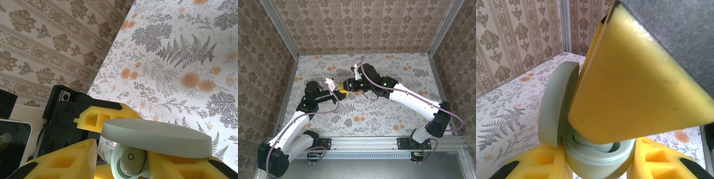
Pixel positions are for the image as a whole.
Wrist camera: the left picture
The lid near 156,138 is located four centimetres from the end effector's fingertips.
